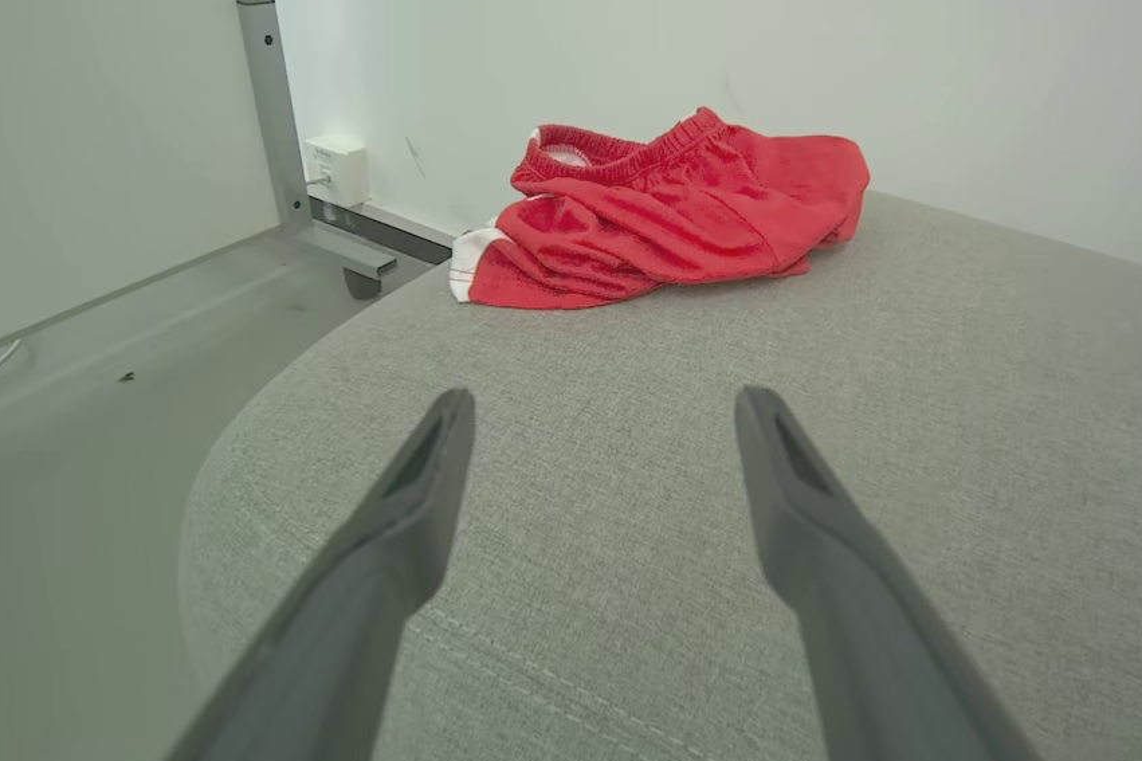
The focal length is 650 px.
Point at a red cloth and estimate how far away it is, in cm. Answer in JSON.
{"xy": [707, 206], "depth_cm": 37.7}
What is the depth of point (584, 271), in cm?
34.2
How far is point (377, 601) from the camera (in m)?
0.077
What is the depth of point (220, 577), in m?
0.247
